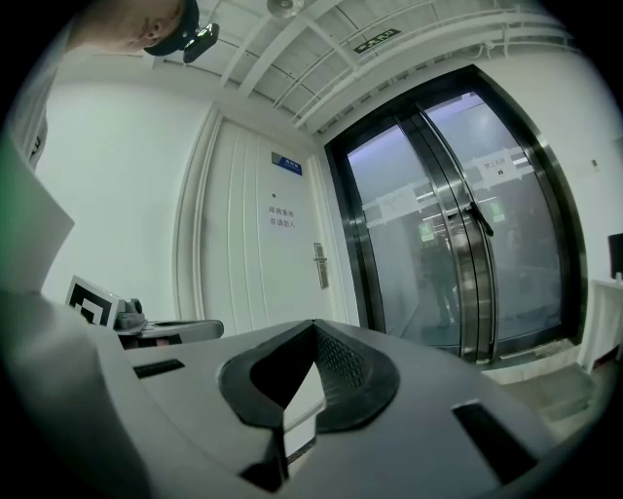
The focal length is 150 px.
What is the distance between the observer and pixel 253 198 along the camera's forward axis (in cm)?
79.2

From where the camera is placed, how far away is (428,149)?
2.858 ft

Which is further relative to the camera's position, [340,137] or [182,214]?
[340,137]

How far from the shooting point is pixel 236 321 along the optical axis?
0.579 metres

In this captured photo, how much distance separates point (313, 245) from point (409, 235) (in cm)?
76.6

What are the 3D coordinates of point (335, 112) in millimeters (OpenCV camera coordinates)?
(217, -1368, 1155)

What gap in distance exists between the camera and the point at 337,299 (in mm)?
1049

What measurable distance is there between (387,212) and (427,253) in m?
0.471

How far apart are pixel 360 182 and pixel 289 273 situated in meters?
1.128

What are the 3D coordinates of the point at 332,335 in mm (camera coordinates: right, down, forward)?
(12, 55, 85)

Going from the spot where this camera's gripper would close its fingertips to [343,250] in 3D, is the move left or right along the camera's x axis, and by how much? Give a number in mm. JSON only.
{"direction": "right", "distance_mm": 261}

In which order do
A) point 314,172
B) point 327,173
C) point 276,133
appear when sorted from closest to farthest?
point 276,133 < point 314,172 < point 327,173

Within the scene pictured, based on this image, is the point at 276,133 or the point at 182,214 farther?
the point at 276,133

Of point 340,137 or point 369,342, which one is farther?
point 340,137

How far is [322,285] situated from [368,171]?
115.6 centimetres

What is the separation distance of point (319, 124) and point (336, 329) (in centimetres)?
182.8

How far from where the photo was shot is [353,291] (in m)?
1.223

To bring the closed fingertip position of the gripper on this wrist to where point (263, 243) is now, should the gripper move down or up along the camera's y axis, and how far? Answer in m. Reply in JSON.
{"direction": "up", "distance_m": 0.082}

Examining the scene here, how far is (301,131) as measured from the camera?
4.233 ft

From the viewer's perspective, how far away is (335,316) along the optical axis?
1.035 m

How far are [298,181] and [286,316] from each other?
0.966 metres

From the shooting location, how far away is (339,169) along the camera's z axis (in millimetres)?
1485

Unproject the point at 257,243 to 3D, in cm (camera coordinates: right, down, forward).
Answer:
(-30.2, -2.8, 75.6)

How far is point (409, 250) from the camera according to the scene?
3.435 feet

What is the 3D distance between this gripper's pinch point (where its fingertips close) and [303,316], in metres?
0.831

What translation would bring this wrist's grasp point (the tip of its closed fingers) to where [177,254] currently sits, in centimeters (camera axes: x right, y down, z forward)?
(-50.8, -2.9, 33.0)

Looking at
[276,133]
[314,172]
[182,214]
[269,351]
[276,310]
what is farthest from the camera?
[314,172]
